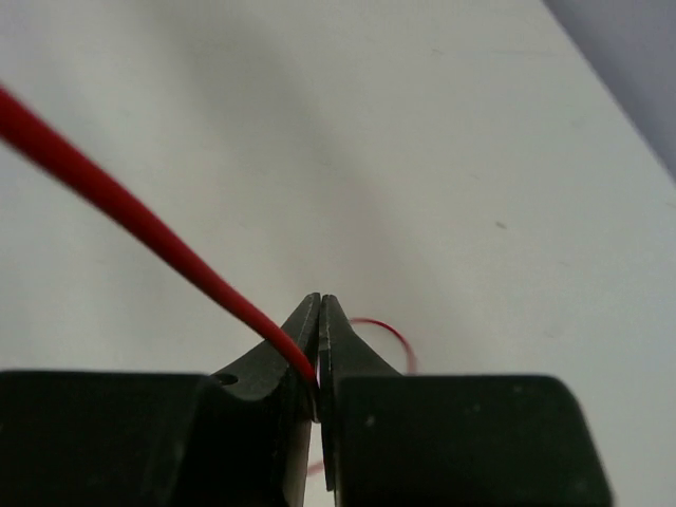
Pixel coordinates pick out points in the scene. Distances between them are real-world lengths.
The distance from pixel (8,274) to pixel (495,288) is 419 mm.
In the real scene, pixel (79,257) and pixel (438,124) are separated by 359 mm, point to point.
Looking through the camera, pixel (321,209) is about 384 mm away.
